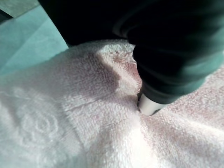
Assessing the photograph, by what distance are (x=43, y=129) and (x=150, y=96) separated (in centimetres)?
11.7

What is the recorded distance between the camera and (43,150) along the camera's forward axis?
11.8 cm

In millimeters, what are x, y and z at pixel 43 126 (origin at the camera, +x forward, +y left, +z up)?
(120, 77, -39)

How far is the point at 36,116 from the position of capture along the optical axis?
0.12 m

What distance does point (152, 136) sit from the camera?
0.10 metres

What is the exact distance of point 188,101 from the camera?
0.322ft

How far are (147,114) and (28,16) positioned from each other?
256 millimetres

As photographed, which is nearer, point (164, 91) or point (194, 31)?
point (194, 31)

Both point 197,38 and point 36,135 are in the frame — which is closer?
point 197,38

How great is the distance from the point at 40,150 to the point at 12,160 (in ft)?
0.10

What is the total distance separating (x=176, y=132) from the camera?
9.4 cm

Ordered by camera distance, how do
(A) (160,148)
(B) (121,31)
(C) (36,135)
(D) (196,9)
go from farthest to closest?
(C) (36,135), (A) (160,148), (B) (121,31), (D) (196,9)

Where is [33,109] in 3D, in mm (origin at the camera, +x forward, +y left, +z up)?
(125, 91, -22)

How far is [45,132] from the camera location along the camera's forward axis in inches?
4.70

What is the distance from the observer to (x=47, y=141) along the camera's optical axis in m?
0.12

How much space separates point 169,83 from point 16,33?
29.5 centimetres

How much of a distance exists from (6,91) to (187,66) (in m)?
0.18

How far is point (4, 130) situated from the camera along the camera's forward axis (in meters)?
0.12

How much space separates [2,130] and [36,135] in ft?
0.13

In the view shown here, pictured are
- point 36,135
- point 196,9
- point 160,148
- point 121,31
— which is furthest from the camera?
point 36,135

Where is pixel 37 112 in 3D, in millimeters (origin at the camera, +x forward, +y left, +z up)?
(124, 87, -25)

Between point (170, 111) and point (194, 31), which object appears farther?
point (170, 111)

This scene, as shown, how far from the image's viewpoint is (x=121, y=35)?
0.229 feet
